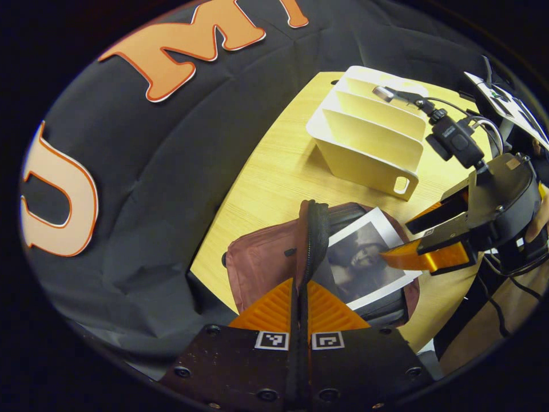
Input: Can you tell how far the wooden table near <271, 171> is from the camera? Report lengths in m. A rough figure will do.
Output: The estimated depth of the wooden table near <271, 171> from the camera is 0.56 m.
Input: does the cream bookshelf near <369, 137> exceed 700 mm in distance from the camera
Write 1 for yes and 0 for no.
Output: 0
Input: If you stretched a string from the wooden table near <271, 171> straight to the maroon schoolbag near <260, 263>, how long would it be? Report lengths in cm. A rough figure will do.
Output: The estimated distance from the maroon schoolbag near <260, 263> to the wooden table near <271, 171> is 33 cm.
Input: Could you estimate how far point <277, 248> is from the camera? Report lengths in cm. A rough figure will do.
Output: Point <277, 248> has a depth from the camera of 36 cm.
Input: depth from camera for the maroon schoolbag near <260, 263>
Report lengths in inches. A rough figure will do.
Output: The distance from the camera to the maroon schoolbag near <260, 263> is 14 in.
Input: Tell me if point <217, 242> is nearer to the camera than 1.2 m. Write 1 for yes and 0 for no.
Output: 1
